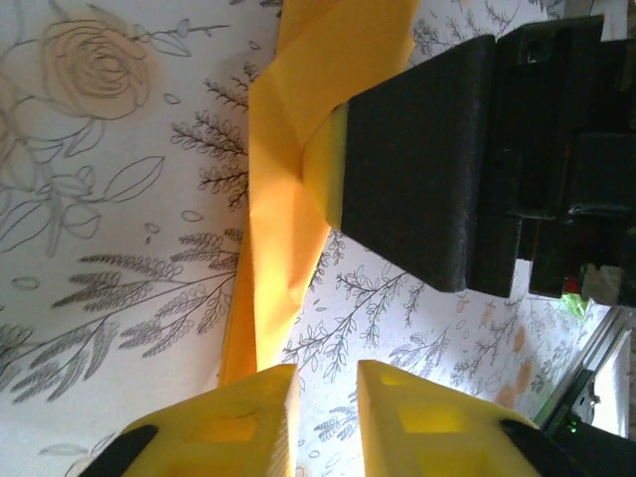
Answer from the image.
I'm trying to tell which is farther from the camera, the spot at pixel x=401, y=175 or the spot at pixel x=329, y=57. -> the spot at pixel x=329, y=57
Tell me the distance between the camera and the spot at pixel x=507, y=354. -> 300 millimeters
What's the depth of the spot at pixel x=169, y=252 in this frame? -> 123 millimeters
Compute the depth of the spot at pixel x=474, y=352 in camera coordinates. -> 263 millimeters
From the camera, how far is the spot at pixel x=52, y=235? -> 102 millimeters
